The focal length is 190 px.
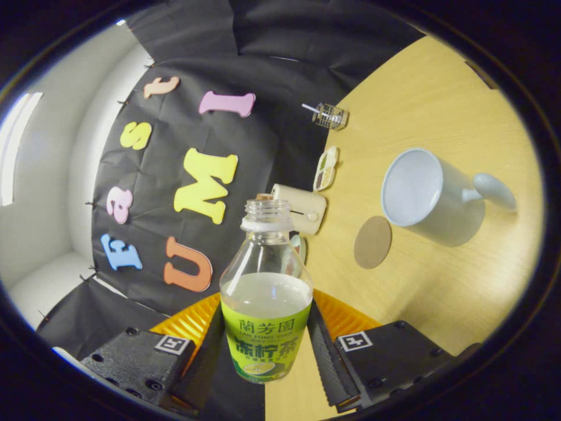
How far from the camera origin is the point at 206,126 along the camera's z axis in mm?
760

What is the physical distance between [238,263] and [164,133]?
0.984 m

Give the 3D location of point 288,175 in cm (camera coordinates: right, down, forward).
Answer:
(3.6, -17.2, 80.3)

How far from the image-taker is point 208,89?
71.8 cm

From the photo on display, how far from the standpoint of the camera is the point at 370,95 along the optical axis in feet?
1.371

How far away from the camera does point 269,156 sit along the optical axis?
0.787 meters

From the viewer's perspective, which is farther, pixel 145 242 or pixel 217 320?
pixel 145 242

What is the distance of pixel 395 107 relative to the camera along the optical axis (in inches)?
12.02

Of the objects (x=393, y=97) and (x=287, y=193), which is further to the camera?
(x=287, y=193)

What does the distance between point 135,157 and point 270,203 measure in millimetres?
1070

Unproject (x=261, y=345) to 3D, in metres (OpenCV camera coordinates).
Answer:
(-0.009, 0.098, 0.088)

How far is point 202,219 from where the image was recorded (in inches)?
32.09

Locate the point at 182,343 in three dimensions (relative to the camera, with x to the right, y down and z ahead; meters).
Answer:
(-0.041, 0.069, 0.054)

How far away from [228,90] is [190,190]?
2.017ft

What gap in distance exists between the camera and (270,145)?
0.780 metres

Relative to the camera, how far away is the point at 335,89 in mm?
728

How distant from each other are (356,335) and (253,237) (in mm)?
85

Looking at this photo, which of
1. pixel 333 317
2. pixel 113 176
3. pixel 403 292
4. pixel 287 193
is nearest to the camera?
pixel 333 317

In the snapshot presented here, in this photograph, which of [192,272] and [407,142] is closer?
[407,142]

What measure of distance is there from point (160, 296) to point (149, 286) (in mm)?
103

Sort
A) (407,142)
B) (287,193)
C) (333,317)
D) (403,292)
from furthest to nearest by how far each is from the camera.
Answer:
(287,193), (407,142), (403,292), (333,317)

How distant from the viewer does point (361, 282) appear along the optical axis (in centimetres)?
28.6

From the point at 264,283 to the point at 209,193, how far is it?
0.783 meters
